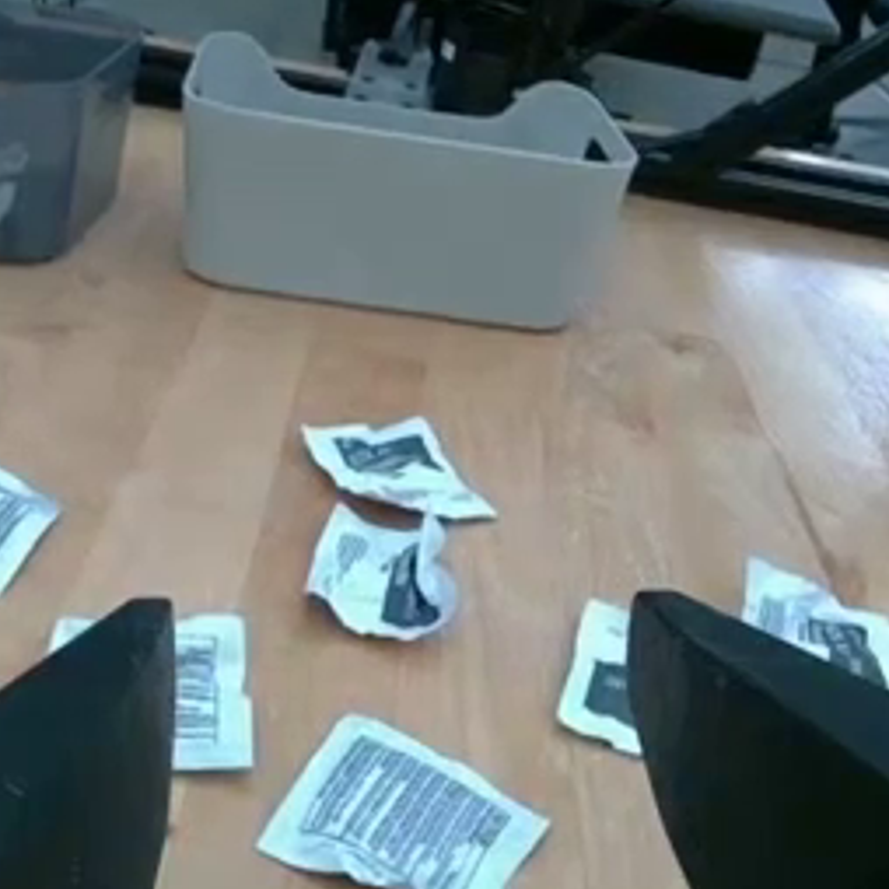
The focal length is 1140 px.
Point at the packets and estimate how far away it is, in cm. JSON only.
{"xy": [383, 810], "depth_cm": 26.2}
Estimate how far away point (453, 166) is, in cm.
43.6
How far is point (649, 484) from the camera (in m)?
0.41
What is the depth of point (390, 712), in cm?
29.4
